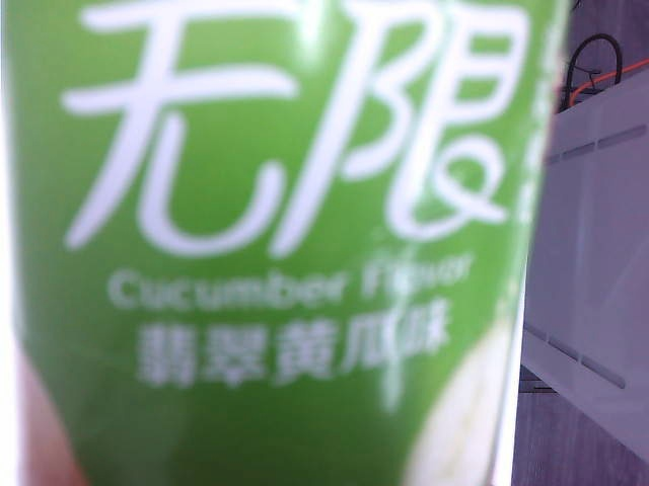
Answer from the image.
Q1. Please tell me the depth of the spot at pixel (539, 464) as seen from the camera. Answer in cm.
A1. 99.9 cm

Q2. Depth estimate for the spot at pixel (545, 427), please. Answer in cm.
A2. 99.5 cm

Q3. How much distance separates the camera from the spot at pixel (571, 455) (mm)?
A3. 1009 mm

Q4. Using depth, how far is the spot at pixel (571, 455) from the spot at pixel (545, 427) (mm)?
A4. 93 mm

